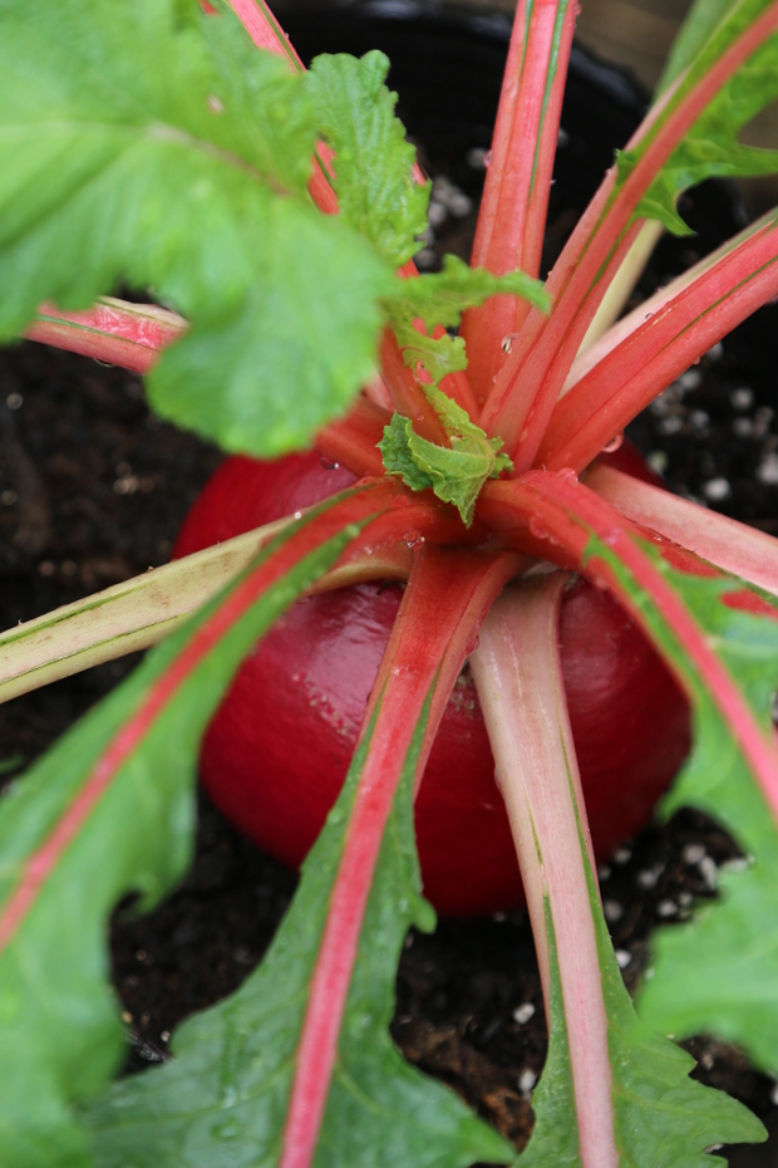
the crinkled leaf located at 635,1089 z distance from camera: 242 mm.
nearest to cam (the green leaf located at 370,153|the radish): The green leaf.
the pink leaf stalk located at 111,332 breadth: 11 mm.
the young center leaf located at 448,310 observed depth: 223 mm.
object width the young center leaf located at 448,310: 13 mm.
the radish grasp width: 91 mm.
